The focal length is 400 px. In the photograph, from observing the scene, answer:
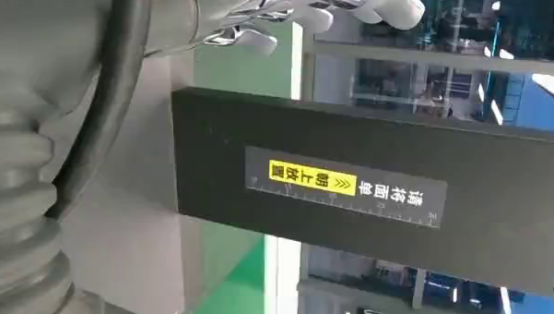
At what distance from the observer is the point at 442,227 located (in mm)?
368

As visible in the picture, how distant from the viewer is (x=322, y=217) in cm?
42.0

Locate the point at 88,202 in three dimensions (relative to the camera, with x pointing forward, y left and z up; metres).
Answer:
(0.380, 0.168, -0.040)

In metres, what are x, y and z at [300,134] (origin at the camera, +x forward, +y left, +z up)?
(0.406, -0.025, 0.023)

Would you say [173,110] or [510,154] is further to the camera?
[173,110]

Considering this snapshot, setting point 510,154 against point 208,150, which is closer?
point 510,154

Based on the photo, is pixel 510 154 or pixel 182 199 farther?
pixel 182 199

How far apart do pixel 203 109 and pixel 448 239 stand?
290mm

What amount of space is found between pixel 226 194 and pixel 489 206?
0.278 meters

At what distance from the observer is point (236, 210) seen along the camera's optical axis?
1.526ft

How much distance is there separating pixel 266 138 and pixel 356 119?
9.9 cm

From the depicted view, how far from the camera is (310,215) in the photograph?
16.77 inches

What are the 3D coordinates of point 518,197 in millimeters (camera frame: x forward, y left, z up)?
(330, -215, -37)

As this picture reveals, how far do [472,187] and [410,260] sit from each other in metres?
0.100

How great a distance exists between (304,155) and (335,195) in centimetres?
5.2

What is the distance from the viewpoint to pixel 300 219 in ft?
1.420

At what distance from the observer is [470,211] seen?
35.2 centimetres

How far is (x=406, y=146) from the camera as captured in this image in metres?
0.365

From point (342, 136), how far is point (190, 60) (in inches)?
8.36

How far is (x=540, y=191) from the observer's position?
321 mm

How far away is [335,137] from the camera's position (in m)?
0.392
